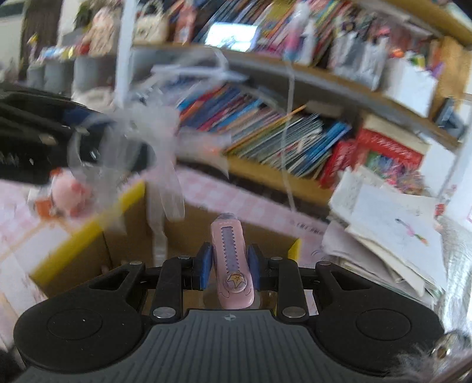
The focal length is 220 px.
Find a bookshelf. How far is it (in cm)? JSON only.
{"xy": [294, 139], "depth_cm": 54.1}
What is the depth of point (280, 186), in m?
0.549
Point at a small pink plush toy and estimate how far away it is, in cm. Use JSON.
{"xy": [70, 191], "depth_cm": 34.2}
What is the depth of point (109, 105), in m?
0.595
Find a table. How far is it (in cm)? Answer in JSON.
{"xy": [247, 203], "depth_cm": 51.7}
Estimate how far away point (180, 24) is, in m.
0.443
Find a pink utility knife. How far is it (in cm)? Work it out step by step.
Location: (232, 262)
Edge pixels: (214, 263), (246, 259)
Apparent size = sqrt((246 - 214)^2 + (263 - 259)^2) = 32 px
True size ≈ 1.8 cm
Distance = focal length * true size / apparent size = 220 * 1.8 / 32 = 12.4 cm
